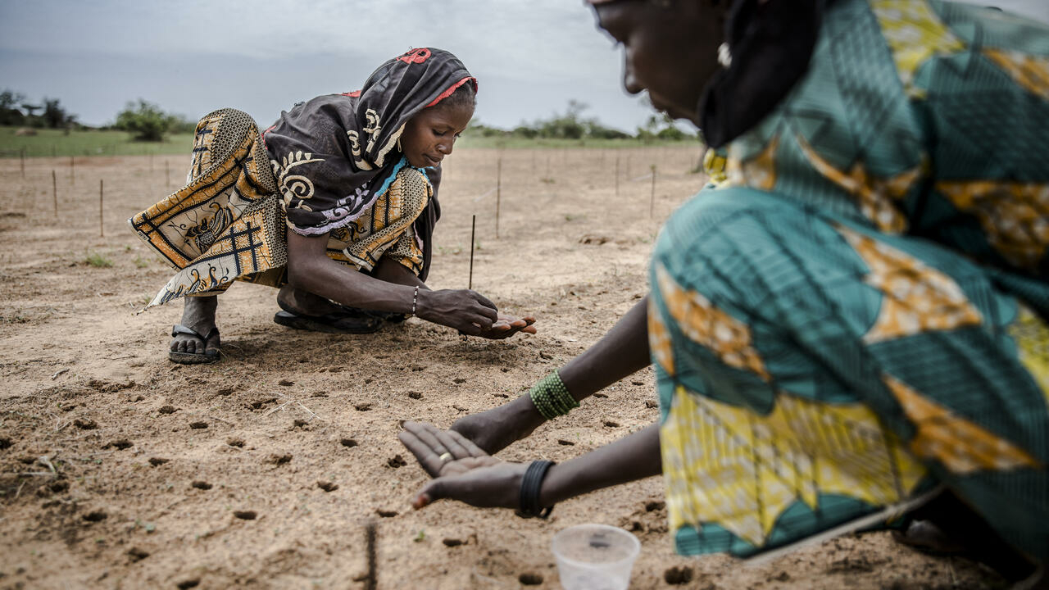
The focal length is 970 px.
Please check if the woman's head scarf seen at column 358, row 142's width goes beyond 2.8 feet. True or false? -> false
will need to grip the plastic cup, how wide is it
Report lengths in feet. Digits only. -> 0.4
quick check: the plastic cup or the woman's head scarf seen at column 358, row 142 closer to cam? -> plastic cup
